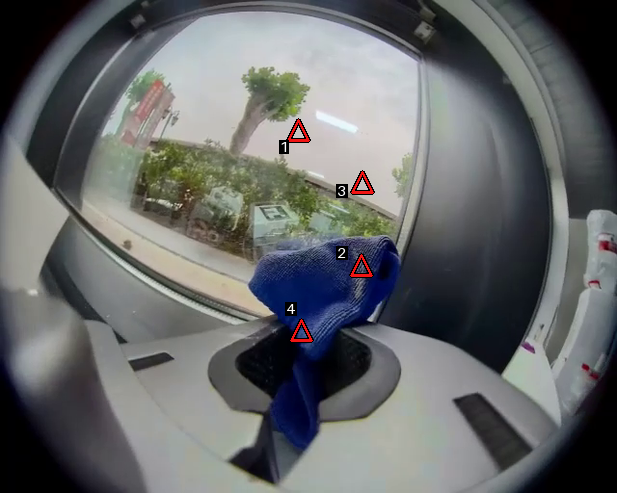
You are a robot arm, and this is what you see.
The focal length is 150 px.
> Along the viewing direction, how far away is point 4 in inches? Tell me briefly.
Depth: 3.2 inches.
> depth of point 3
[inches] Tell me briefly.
Roughly 6.7 inches from the viewpoint.
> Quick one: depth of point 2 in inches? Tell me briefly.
Its depth is about 3.1 inches.
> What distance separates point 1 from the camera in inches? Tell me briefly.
Depth: 6.0 inches.
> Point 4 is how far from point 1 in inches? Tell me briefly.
About 8.1 inches, straight-line.
